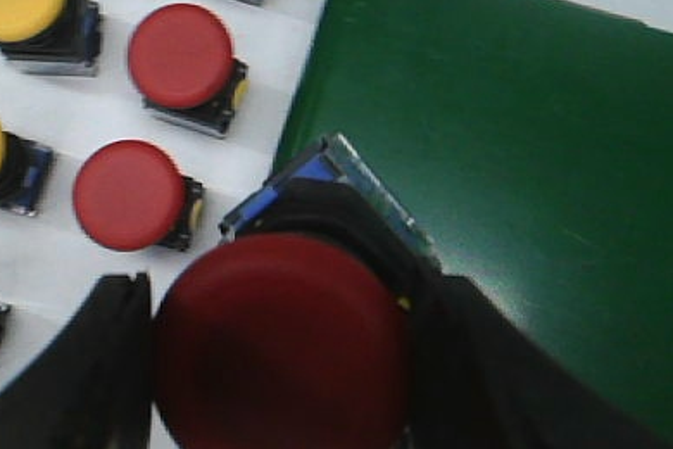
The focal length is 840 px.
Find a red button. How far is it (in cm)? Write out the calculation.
Pixel: (280, 335)
Endpoints: (156, 366), (406, 366)
Size in pixels = 406 - 156 = 250 px
Physical size ≈ 3.5 cm
Depth = focal length * physical size / size in pixels = 840 * 3.5 / 250 = 11.8 cm
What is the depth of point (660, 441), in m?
0.077
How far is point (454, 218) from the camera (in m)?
0.292
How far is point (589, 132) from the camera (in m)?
0.297
